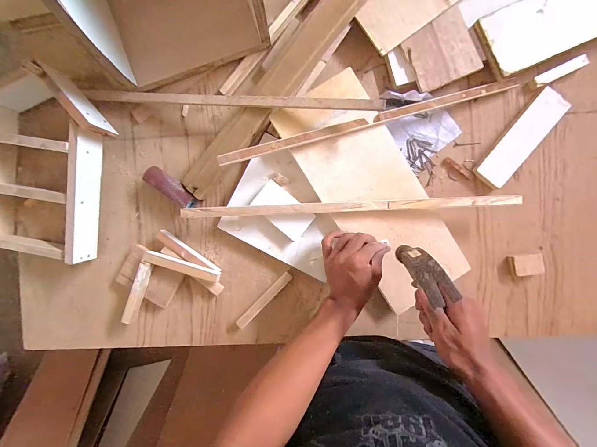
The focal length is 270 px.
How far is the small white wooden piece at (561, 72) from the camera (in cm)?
52.0
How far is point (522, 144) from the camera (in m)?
0.514
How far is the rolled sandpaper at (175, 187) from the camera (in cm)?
54.4
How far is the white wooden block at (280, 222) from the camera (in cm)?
52.0
